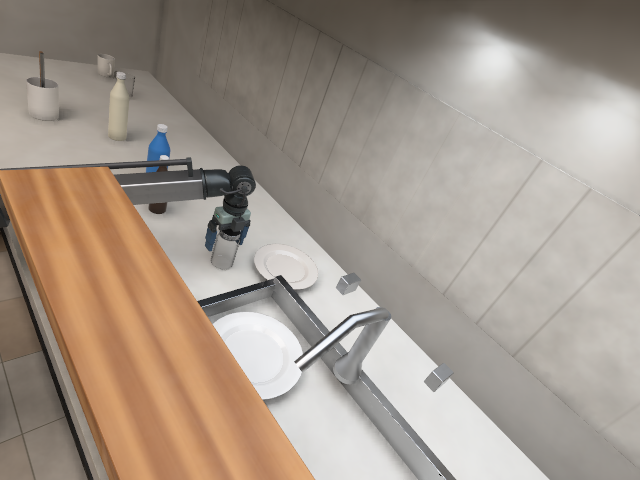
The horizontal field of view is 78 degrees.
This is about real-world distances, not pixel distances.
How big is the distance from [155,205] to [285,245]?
446mm

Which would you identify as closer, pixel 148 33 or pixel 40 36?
pixel 40 36

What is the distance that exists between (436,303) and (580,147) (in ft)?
2.286

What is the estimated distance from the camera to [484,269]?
1.323 meters

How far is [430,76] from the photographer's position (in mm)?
1351

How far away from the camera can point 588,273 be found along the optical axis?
1.108m

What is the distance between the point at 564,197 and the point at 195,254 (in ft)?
3.602

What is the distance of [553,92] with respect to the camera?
110.0 cm

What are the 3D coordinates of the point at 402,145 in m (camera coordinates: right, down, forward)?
(0.309, -0.354, 1.469)

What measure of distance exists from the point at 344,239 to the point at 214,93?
49.97 inches

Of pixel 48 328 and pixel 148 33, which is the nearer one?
pixel 48 328

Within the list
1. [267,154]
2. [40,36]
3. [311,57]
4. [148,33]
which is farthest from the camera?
[148,33]

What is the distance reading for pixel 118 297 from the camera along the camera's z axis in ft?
1.861

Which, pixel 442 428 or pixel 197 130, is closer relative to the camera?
pixel 442 428

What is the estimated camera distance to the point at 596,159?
41.54 inches

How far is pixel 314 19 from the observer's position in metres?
1.681

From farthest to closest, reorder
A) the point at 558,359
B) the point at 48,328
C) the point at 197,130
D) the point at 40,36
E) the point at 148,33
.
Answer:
the point at 148,33 > the point at 40,36 > the point at 197,130 > the point at 558,359 > the point at 48,328

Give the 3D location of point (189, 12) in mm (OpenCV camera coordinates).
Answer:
(-791, -1379, 2378)

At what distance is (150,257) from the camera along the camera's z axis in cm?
65.0

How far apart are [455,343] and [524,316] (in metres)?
0.287

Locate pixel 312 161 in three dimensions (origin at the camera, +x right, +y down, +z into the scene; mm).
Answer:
(-35, -366, 1827)

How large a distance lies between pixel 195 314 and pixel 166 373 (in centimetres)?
10.7

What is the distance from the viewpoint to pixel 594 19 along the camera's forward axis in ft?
3.310
